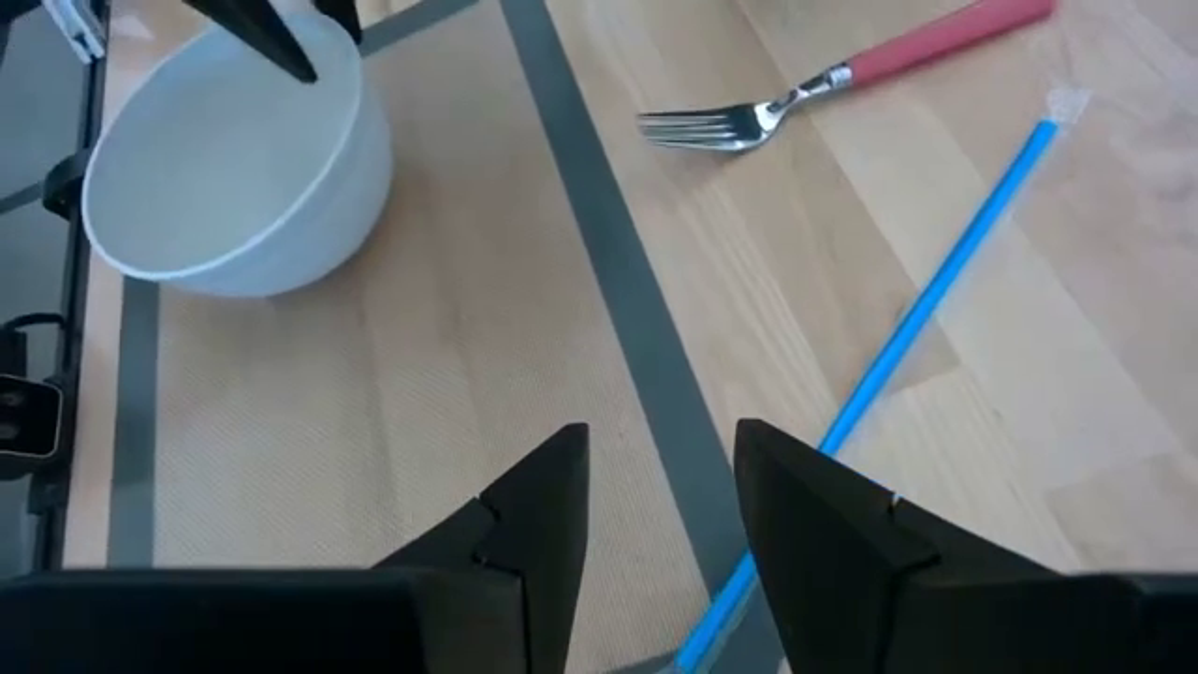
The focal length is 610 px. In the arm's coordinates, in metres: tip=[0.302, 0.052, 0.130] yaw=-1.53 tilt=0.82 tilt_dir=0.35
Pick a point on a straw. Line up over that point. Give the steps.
Straw: at (914, 326)
Going straight down, the gripper lands at: (739, 528)
Error right in the picture ≈ 0.074 m
Error up in the picture ≈ 0.072 m
Picture right, in the arm's axes = (cos(yaw), sin(yaw)) = (cos(-1.53), sin(-1.53)) = (0.041, -0.999)
Picture up, in the arm's axes = (-sin(yaw), cos(yaw)) = (0.999, 0.041)
Move = error right * picture right + error up * picture up = 0.074 * (0.041, -0.999) + 0.072 * (0.999, 0.041) = (0.075, -0.071) m
Goal = tip + move = (0.302, 0.052) + (0.075, -0.071) = (0.377, -0.019) m
Length of the move = sqrt(0.075^2 + (-0.071)^2) = 0.103 m
Lined up before moving (within 0.02 m)? 0.103 >= 0.02, so no
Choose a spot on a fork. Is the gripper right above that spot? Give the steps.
Fork: at (845, 75)
Going straight down, the gripper lands at: (739, 528)
Error right in the picture ≈ 0.067 m
Error up in the picture ≈ 0.194 m
Picture right, in the arm's axes = (cos(yaw), sin(yaw)) = (cos(-1.53), sin(-1.53)) = (0.041, -0.999)
Picture up, in the arm's axes = (-sin(yaw), cos(yaw)) = (0.999, 0.041)
Move = error right * picture right + error up * picture up = 0.067 * (0.041, -0.999) + 0.194 * (0.999, 0.041) = (0.197, -0.059) m
Goal = tip + move = (0.302, 0.052) + (0.197, -0.059) = (0.499, -0.007) m
Length of the move = sqrt(0.197^2 + (-0.059)^2) = 0.206 m
Lined up (within 0.02 m)? 0.206 >= 0.02, so no
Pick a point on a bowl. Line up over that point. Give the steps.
Bowl: at (236, 160)
Going straight down, the gripper lands at: (739, 528)
Error right in the picture ≈ -0.258 m
Error up in the picture ≈ 0.204 m
Picture right, in the arm's axes = (cos(yaw), sin(yaw)) = (cos(-1.53), sin(-1.53)) = (0.041, -0.999)
Picture up, in the arm's axes = (-sin(yaw), cos(yaw)) = (0.999, 0.041)
Move = error right * picture right + error up * picture up = -0.258 * (0.041, -0.999) + 0.204 * (0.999, 0.041) = (0.193, 0.266) m
Goal = tip + move = (0.302, 0.052) + (0.193, 0.266) = (0.495, 0.318) m
Length of the move = sqrt(0.193^2 + 0.266^2) = 0.329 m
Lined up before moving (within 0.02 m)? 0.329 >= 0.02, so no
